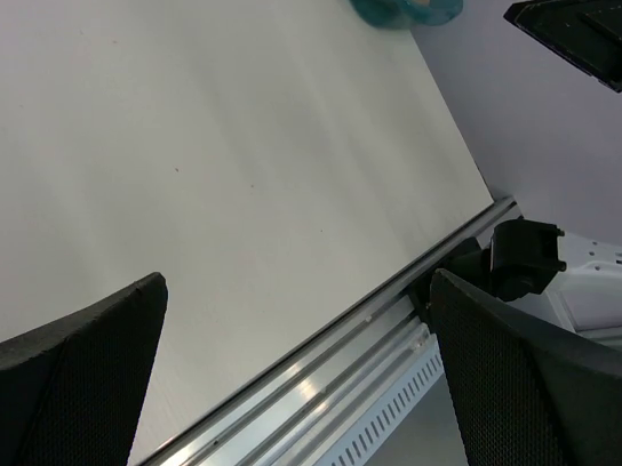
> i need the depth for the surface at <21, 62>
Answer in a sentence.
The surface at <21, 62> sits about 0.357 meters away.
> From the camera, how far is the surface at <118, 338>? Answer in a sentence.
The surface at <118, 338> sits about 0.108 meters away.
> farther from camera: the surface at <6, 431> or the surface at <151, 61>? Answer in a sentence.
I think the surface at <151, 61>.
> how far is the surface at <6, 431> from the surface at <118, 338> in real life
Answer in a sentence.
I'd say 0.041 meters.
